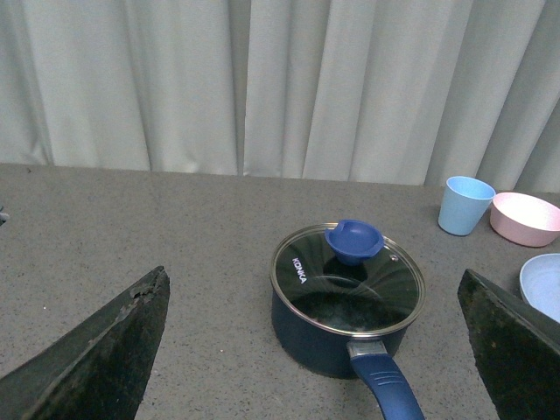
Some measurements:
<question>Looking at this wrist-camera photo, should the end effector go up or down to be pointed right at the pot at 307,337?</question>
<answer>down</answer>
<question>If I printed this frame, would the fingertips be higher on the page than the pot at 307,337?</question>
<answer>yes</answer>
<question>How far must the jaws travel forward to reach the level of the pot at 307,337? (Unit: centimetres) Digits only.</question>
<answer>15.5</answer>
